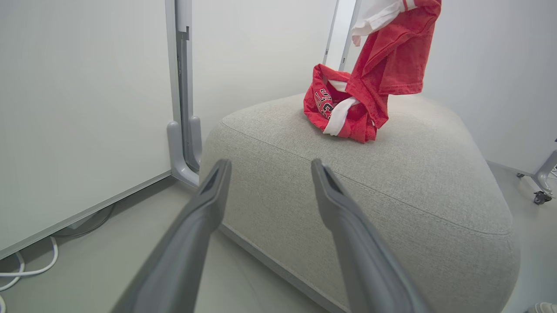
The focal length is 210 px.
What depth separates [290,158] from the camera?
0.345 m

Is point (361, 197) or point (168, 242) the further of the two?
point (361, 197)

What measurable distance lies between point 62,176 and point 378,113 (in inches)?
25.32

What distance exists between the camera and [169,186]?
2.385 feet

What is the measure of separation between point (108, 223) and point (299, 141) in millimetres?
580

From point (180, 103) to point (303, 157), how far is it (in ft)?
1.574

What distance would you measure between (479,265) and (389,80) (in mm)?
266

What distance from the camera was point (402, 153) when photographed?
0.339 meters

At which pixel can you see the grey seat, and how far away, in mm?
(391, 174), 300 mm

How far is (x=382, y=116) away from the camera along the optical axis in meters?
0.346

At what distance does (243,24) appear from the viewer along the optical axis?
71.7cm

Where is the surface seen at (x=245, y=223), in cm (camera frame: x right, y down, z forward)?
(-6.6, 14.6, 42.2)

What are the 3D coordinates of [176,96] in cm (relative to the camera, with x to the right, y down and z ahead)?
(-29.6, -15.5, 60.8)

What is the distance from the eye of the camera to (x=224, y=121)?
44.9 centimetres

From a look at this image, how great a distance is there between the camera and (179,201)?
668 millimetres

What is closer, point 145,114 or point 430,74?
point 145,114

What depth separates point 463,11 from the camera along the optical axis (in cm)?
90.7

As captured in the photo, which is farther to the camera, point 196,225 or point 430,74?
point 430,74
